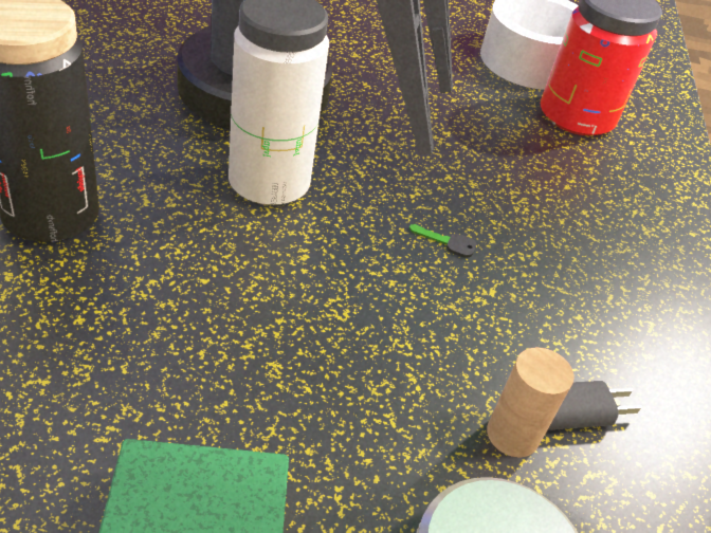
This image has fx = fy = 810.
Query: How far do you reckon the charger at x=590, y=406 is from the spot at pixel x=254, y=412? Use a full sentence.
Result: The straight-line distance between the charger at x=590, y=406 and the spot at pixel x=254, y=412 is 19.9 cm.
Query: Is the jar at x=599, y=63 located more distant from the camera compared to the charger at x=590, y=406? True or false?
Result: True
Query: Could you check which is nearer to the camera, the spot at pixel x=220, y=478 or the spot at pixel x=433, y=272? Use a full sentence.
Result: Of the spot at pixel x=220, y=478 and the spot at pixel x=433, y=272, the one in front from the camera's view is the spot at pixel x=220, y=478.
